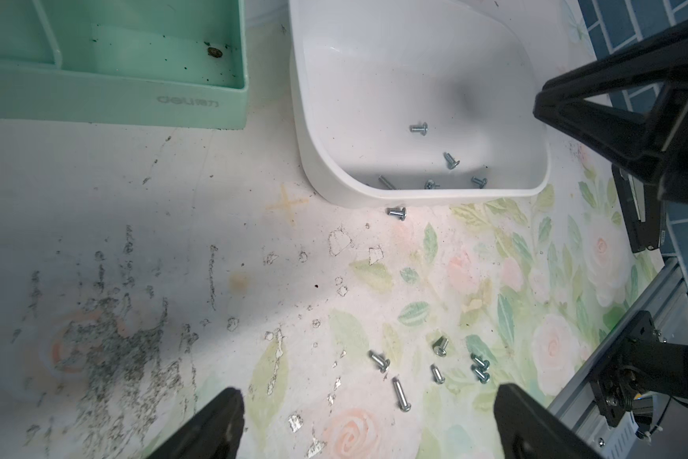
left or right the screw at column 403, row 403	Right.
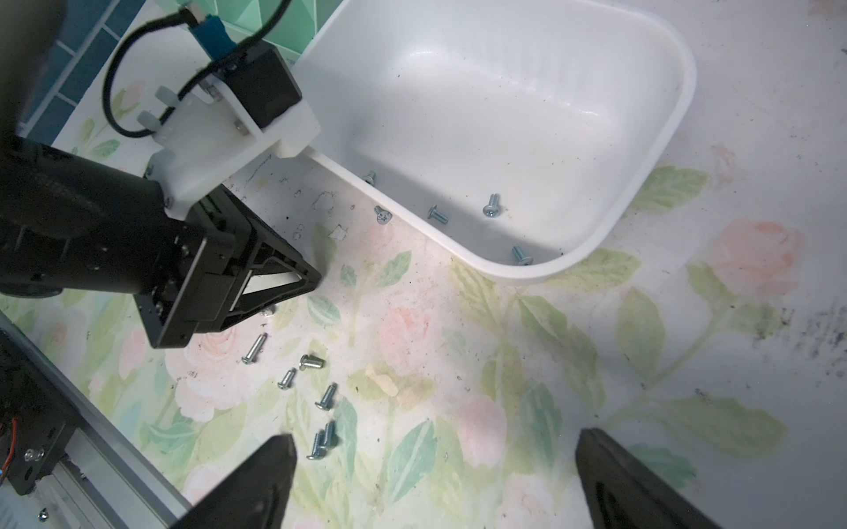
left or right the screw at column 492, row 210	Right.
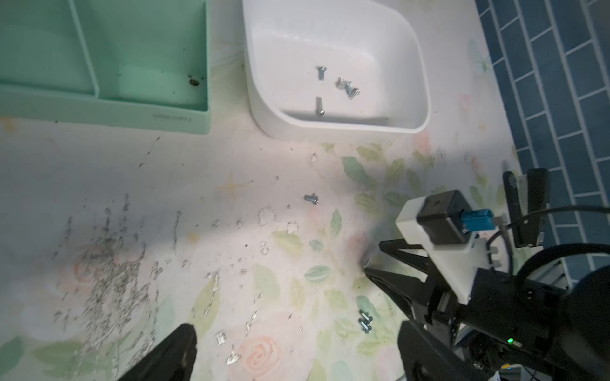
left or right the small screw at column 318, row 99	Right.
